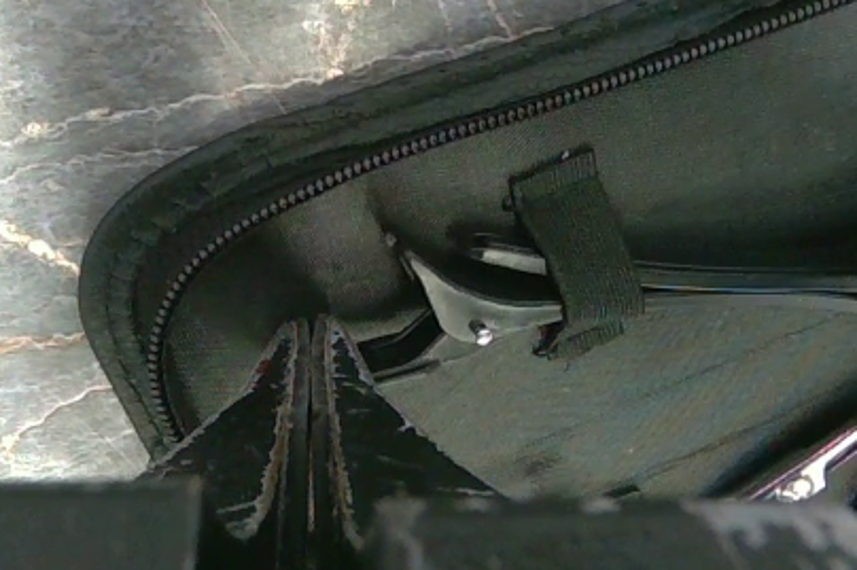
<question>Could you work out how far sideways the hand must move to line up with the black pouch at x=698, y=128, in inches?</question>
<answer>right by 2.8</answer>
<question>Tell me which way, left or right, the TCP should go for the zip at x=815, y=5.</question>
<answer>right</answer>
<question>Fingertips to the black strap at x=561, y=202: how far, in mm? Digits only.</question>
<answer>50</answer>
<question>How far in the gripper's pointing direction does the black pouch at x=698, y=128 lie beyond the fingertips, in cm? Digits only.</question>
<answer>3.0</answer>
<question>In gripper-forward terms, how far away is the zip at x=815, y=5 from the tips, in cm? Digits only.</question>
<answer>3.4</answer>
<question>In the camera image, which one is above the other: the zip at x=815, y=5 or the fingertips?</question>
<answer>the zip at x=815, y=5</answer>
